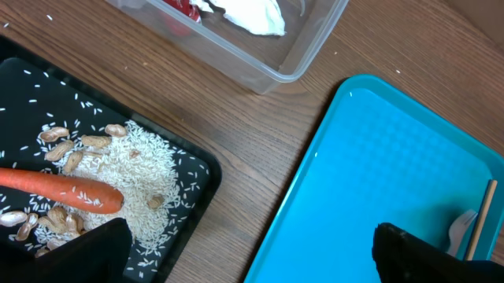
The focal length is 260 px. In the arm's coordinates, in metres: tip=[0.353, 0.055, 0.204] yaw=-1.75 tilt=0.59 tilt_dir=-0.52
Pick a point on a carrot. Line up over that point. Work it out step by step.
Carrot: pixel (53, 187)
Spot straight below the gripper: (213, 187)
Gap right in the picture ≈ -0.159 m
Gap up in the picture ≈ 0.001 m
Picture right, in the arm's axes = (cos(yaw), sin(yaw)) = (cos(-1.75), sin(-1.75)) = (-0.178, -0.984)
Picture up, in the arm's axes = (-sin(yaw), cos(yaw)) = (0.984, -0.178)
Move = gap right × picture right + gap up × picture up = -0.159 × (-0.178, -0.984) + 0.001 × (0.984, -0.178) = (0.029, 0.156) m
Target = tip + move = (0.353, 0.055) + (0.029, 0.156) = (0.382, 0.211) m
Distance to move = √(0.029² + 0.156²) = 0.159 m
Lined up already (within 0.02 m)? 0.159 ≥ 0.02, so no
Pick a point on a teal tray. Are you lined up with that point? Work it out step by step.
Teal tray: pixel (396, 169)
Spot straight below the gripper: (213, 187)
Gap right in the picture ≈ 0.249 m
Gap up in the picture ≈ 0.023 m
Picture right, in the arm's axes = (cos(yaw), sin(yaw)) = (cos(-1.75), sin(-1.75)) = (-0.178, -0.984)
Picture up, in the arm's axes = (-sin(yaw), cos(yaw)) = (0.984, -0.178)
Move = gap right × picture right + gap up × picture up = 0.249 × (-0.178, -0.984) + 0.023 × (0.984, -0.178) = (-0.022, -0.249) m
Target = tip + move = (0.353, 0.055) + (-0.022, -0.249) = (0.331, -0.194) m
Distance to move = √((-0.022)² + (-0.249)²) = 0.250 m
Lined up (within 0.02 m)? 0.250 ≥ 0.02, so no
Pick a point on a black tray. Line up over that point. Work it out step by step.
Black tray: pixel (24, 116)
Spot straight below the gripper: (213, 187)
Gap right in the picture ≈ -0.199 m
Gap up in the picture ≈ 0.074 m
Picture right, in the arm's axes = (cos(yaw), sin(yaw)) = (cos(-1.75), sin(-1.75)) = (-0.178, -0.984)
Picture up, in the arm's axes = (-sin(yaw), cos(yaw)) = (0.984, -0.178)
Move = gap right × picture right + gap up × picture up = -0.199 × (-0.178, -0.984) + 0.074 × (0.984, -0.178) = (0.108, 0.183) m
Target = tip + move = (0.353, 0.055) + (0.108, 0.183) = (0.461, 0.238) m
Distance to move = √(0.108² + 0.183²) = 0.212 m
Lined up already (within 0.02 m)? 0.212 ≥ 0.02, so no
